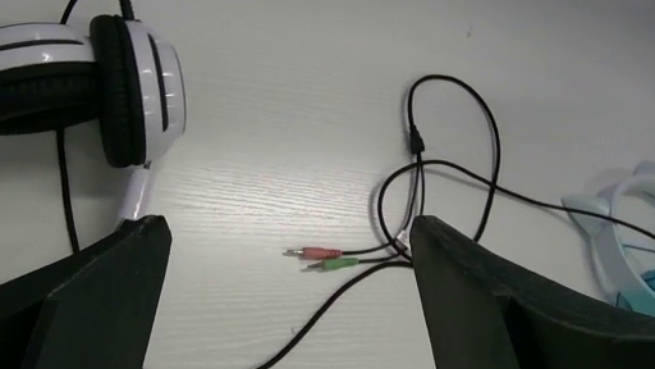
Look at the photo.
[request] If this photo were mirrored horizontally, on which side of the headphones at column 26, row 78 would the gripper appear, left or right?
[reply] left
[request] If you counted objects on each side of the photo's vertical midline, which side's count, right or left, would include the dark earcup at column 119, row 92?
[reply] left
[request] If a left-to-right scan line sweeps across the photo, does it pass the gripper after or before the dark earcup?
[reply] after
[request] Would it be wrong to say the gripper is to the right of the headphones in the wrist camera image?
[reply] no
